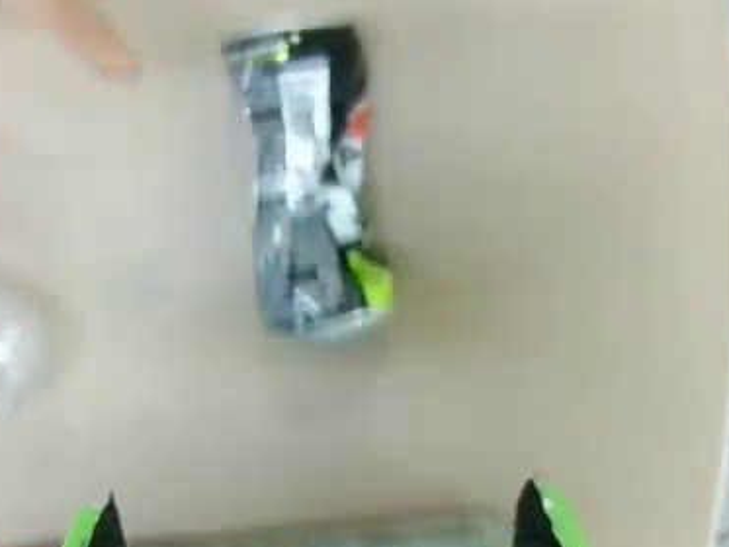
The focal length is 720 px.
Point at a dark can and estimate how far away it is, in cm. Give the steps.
Location: (307, 184)
Opposite edges: (291, 29), (334, 338)
Size in the image = √((334 − 291)² + (338 − 29)²) = 312 px
True size ≈ 11.0 cm
Distance = focal length × true size ÷ size in the image = 720 × 11.0 ÷ 312 = 25.4 cm
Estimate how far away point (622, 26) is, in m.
0.259
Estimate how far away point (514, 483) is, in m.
0.307
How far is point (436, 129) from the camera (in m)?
0.275
